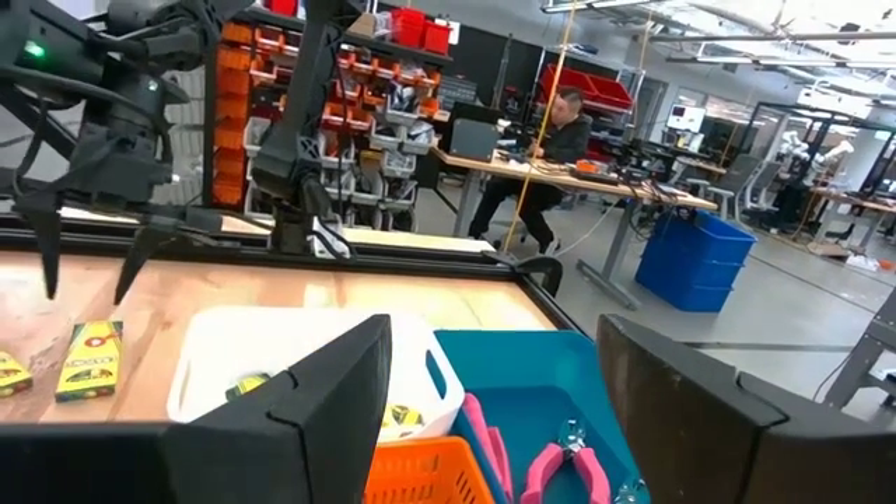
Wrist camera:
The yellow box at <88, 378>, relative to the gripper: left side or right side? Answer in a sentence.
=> Compared with the jaws, the yellow box at <88, 378> is off to the left.
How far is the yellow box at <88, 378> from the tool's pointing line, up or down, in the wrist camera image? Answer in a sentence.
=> The up/down move of the end effector in its own frame that lines it up with the yellow box at <88, 378> is 167 mm down.
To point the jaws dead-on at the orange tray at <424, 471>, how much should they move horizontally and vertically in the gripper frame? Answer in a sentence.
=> The planar move that aligns the end effector with the orange tray at <424, 471> is 28 mm to the left and 200 mm down.
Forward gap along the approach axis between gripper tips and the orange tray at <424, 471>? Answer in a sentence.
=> Ignoring sideways offset, the orange tray at <424, 471> is ahead of the fingertips along the tool axis by 150 mm.
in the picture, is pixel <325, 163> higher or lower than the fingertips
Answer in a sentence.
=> In the picture, pixel <325, 163> appears higher than the fingertips.
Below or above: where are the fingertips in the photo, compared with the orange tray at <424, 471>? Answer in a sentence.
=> In the photo, the fingertips are above the orange tray at <424, 471>.
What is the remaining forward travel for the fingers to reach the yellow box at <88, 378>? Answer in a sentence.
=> Along the gripper's pointing direction, the yellow box at <88, 378> lies ahead of the fingertips by 210 mm.
